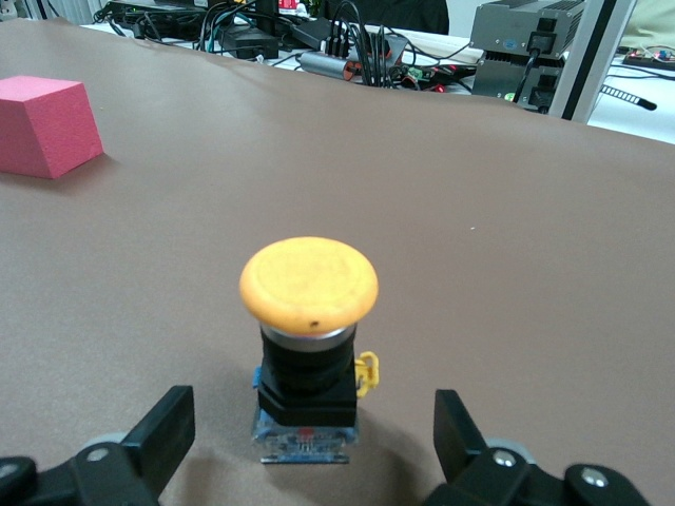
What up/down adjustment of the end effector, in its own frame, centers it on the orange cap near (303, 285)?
Up: 2.4 inches
